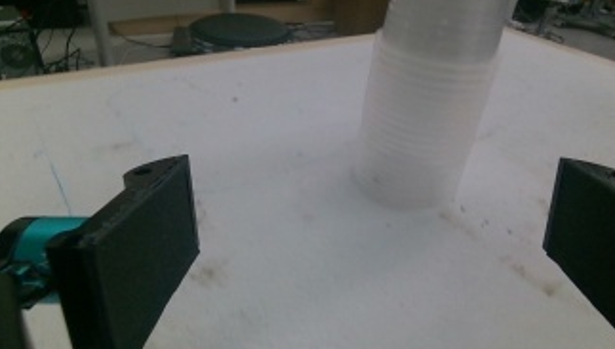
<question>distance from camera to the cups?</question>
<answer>21.2 cm.</answer>
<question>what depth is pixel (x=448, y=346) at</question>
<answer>17.7 cm.</answer>
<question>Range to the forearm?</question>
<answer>Forearm not visible.</answer>
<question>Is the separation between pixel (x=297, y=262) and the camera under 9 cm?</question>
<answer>Nope.</answer>
